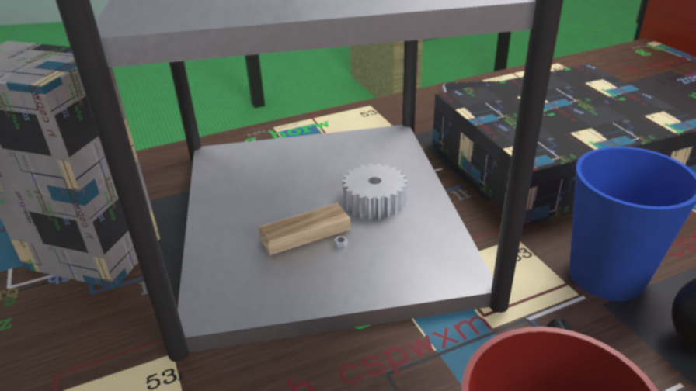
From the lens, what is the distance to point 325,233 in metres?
0.483

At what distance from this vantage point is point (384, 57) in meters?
2.545

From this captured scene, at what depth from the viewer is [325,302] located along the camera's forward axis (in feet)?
1.395

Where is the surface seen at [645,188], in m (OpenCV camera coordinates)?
(0.229, -0.005, 0.443)

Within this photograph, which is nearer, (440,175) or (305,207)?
(305,207)

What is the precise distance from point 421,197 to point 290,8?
10.42 inches

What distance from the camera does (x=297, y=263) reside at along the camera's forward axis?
1.516 ft

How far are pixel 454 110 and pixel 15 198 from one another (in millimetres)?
397

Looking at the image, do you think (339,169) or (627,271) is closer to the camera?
(627,271)

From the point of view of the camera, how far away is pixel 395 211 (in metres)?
0.509

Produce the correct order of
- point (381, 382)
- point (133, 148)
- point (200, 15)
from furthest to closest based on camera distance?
point (133, 148) > point (381, 382) > point (200, 15)

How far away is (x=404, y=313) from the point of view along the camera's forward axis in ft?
1.392

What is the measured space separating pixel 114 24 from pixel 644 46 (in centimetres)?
81.5

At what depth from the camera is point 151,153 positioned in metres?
0.645

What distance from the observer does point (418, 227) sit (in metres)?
0.495

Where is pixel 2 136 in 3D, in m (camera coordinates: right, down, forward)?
(-0.242, -0.041, 0.403)

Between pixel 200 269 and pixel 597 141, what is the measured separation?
0.364 meters

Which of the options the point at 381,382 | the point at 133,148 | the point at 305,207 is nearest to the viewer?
the point at 381,382

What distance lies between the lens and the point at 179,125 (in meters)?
2.580

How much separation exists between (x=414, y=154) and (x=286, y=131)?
16.8 centimetres

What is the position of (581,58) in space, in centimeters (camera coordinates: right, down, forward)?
(33.9, -19.9, 83.4)

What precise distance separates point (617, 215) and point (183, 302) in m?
0.315
